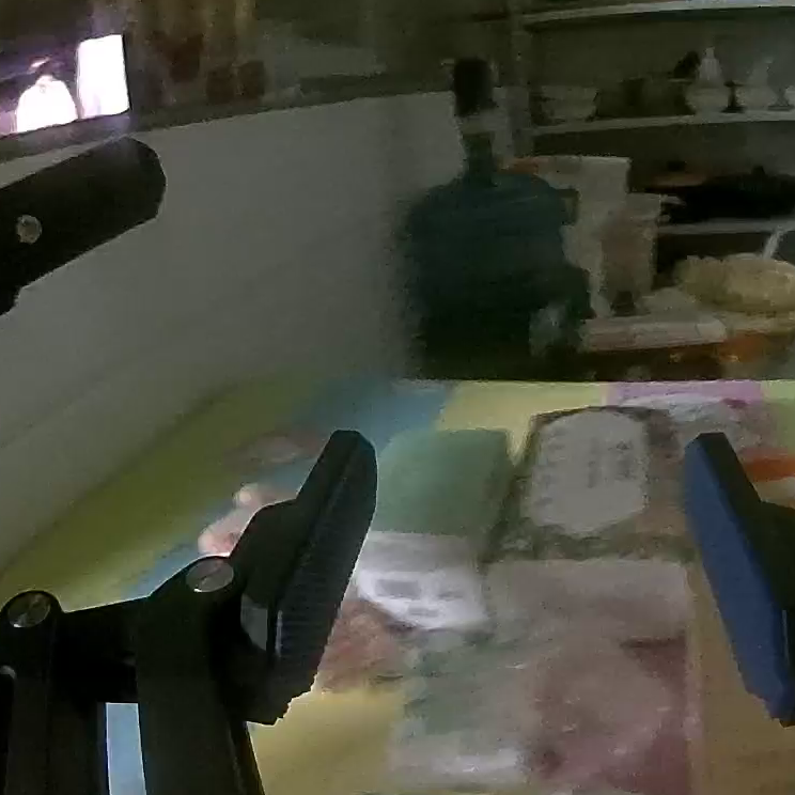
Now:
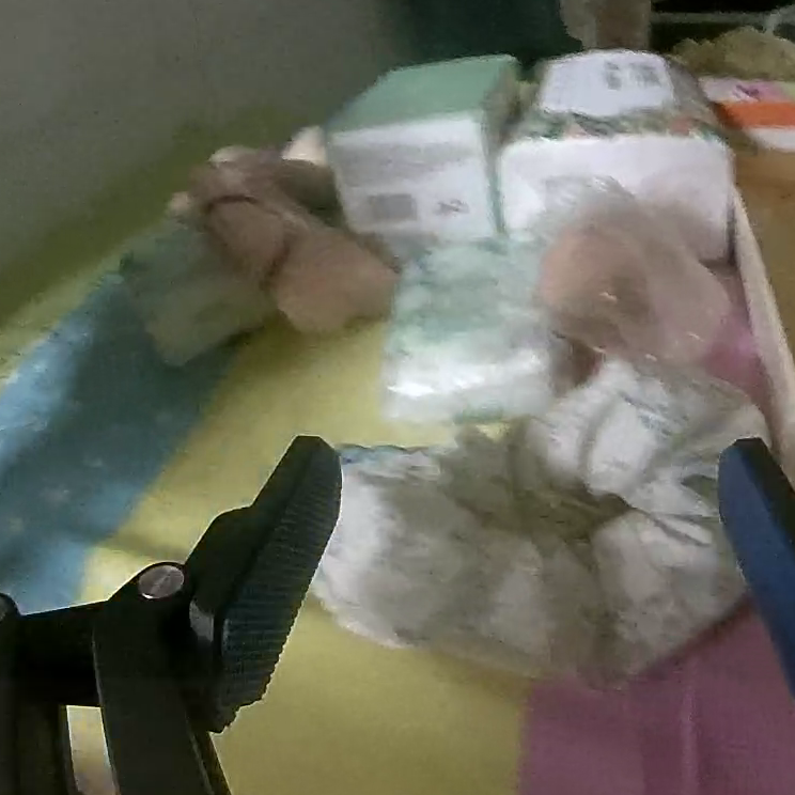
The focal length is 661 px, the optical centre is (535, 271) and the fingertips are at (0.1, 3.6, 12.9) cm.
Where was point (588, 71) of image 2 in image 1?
[571, 456]
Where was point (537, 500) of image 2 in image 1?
out of view
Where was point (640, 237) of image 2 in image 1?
[601, 667]
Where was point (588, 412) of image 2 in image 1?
out of view
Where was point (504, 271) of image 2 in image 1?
[490, 677]
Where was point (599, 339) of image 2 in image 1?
[564, 746]
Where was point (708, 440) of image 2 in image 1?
out of view
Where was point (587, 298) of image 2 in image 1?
[554, 724]
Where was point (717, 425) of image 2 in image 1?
out of view
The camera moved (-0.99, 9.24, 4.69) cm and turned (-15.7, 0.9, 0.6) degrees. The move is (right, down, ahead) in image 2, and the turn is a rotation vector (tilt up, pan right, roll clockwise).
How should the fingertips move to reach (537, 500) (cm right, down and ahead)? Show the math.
Same point in image 1: out of view, so can't triangulate
Estimated depth ≈ 14.0 cm
Right of the camera ≈ 0.0 cm
Down from the camera ≈ 5.0 cm
Offset = (right, down, depth) - fingertips = (0.0, 5.0, 14.0) - (0.1, 3.6, 12.9) = (-0.1, 1.4, 1.1) cm
Between the fingers? maybe
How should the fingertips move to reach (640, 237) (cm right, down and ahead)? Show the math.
Same point in image 1: (601, 667)
Lens distortion: too large to triangulate
Estimated depth ≈ 18.9 cm
Right of the camera = (x - centre x) · depth / focal length = (640 - 535) · 18.9 / 661 = 3.0 cm
Down from the camera = (y - centre y) · depth / focal length = (237 - 271) · 18.9 / 661 = -1.0 cm
Offset = (right, down, depth) - fingertips = (3.0, -1.0, 18.9) - (0.1, 3.6, 12.9) = (2.9, -4.6, 6.0) cm
Between the fingers? no
